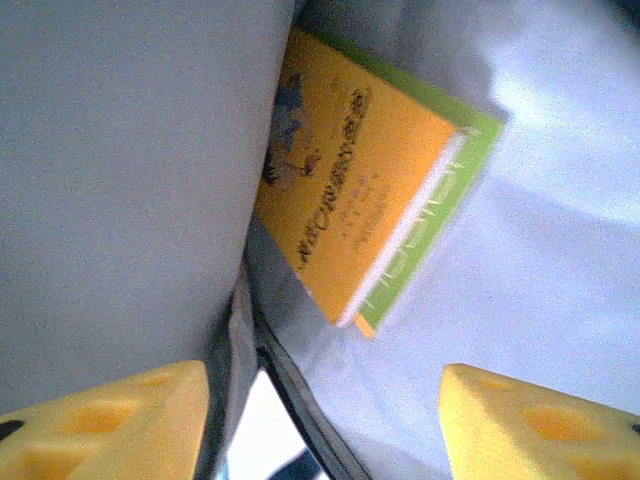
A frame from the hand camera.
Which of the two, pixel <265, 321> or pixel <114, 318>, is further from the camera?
Pixel <265, 321>

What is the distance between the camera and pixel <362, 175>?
Roughly 23.4 cm

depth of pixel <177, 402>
Roughly 7.6 cm

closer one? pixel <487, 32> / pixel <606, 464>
Pixel <606, 464>

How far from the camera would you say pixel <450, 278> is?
Roughly 20.4 cm

